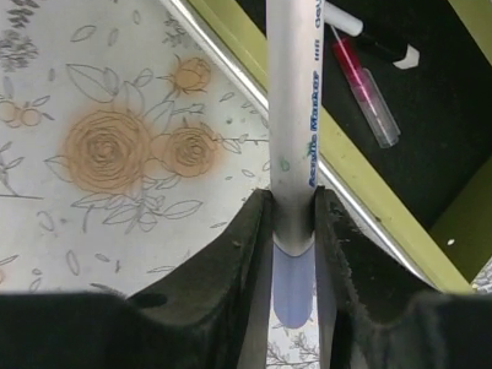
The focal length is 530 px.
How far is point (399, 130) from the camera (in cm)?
30.9
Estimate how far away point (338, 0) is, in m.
0.284
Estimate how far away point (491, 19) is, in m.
0.222
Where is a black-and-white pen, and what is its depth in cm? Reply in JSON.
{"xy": [379, 42], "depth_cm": 28.4}
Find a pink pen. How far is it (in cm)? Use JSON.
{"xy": [357, 74], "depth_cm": 28.4}
